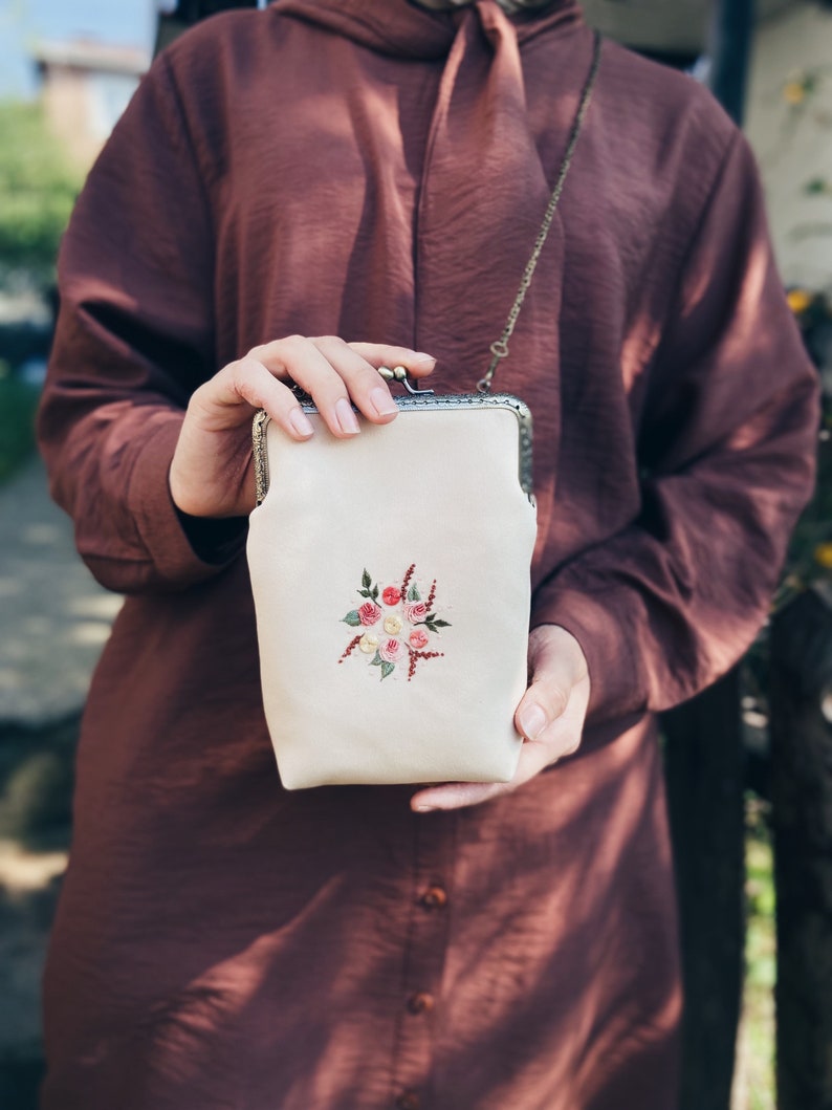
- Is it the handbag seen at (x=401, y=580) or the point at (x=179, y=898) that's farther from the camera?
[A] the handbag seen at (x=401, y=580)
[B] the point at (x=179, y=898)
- B
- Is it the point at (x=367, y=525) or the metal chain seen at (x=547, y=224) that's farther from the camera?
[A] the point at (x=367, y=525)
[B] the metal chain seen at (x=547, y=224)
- B
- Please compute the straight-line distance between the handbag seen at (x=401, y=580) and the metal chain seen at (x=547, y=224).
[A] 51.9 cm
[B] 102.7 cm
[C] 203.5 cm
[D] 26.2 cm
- D
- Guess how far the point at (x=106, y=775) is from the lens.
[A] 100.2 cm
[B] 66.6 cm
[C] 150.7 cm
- A
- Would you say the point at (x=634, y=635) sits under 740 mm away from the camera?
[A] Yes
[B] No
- B
